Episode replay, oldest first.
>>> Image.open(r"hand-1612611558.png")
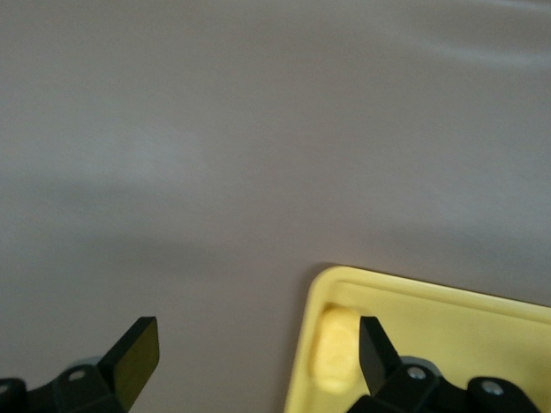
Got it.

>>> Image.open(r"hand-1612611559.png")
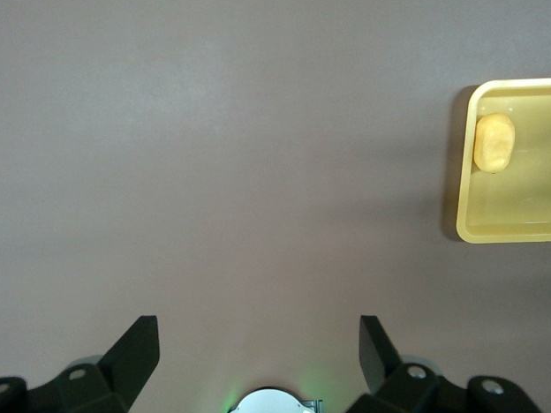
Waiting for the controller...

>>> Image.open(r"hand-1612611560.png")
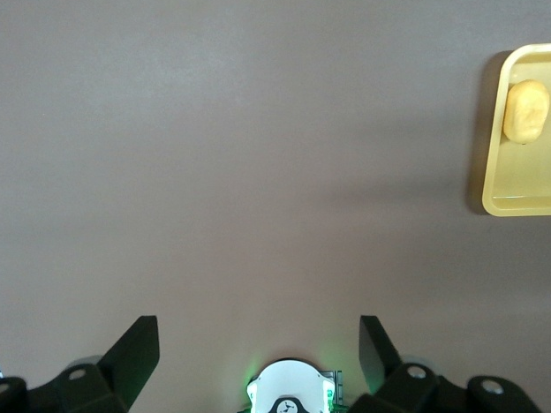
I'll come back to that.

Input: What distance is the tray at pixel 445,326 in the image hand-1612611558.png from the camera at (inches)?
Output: 15.5 inches or so.
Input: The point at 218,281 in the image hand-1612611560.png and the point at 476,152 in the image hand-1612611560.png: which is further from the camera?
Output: The farther one is the point at 218,281 in the image hand-1612611560.png.
